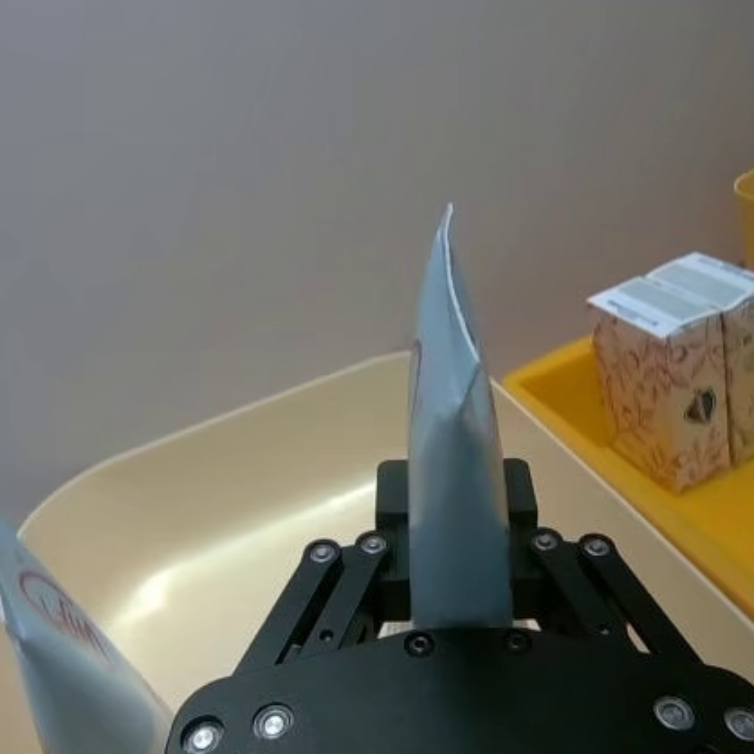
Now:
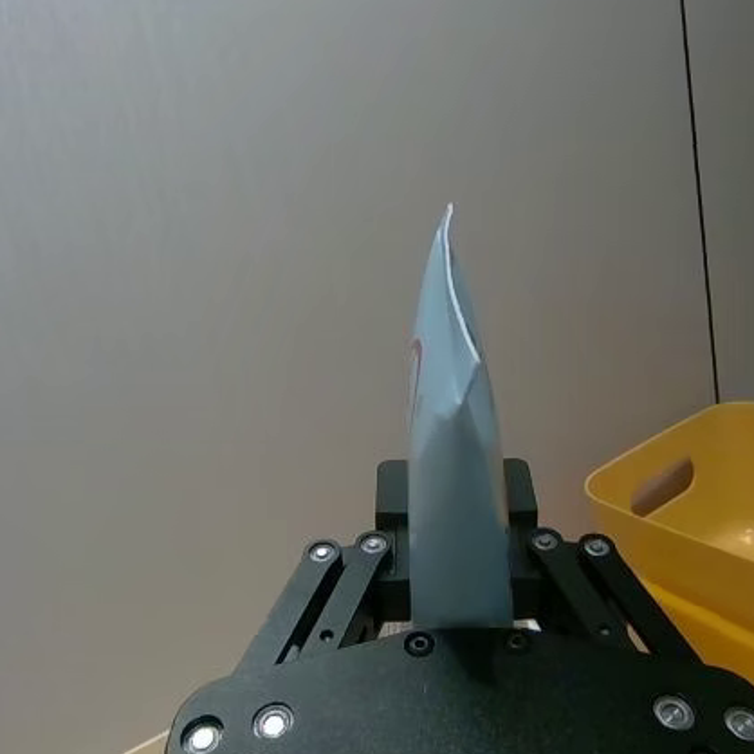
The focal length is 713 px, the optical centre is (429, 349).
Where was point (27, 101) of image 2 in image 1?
out of view
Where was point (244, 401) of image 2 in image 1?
[338, 49]
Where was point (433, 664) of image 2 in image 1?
on the gripper
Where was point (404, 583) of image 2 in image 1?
on the gripper
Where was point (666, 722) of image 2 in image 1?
on the gripper
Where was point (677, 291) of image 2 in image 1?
out of view
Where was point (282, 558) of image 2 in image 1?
[384, 237]
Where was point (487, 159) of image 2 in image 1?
out of view
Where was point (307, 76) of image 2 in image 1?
out of view
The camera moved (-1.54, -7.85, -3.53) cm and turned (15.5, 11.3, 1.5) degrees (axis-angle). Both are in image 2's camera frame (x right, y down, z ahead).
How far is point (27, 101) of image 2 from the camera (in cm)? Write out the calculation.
Match in image 1: out of view, so can't triangulate
Estimated depth ≈ 32.3 cm
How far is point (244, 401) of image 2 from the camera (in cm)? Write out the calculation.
Match in image 1: (338, 49)
Lens distortion: small
Without the rotation = (338, 49) rotated by (-15.5, -11.3, -1.5) degrees = (196, 254)
Shift in y = 254 - 401 = -147 px
Pixels from centre = 254 - 349 = -95 px
Depth = (focal length · move down - pixels from centre · move ahead) / shift = (713 · (-7.85) - (-95) · (-3.53)) / (-147) = (-5597.05 - 335.35) / (-147) = -5932.4 / (-147) = 40.4 cm
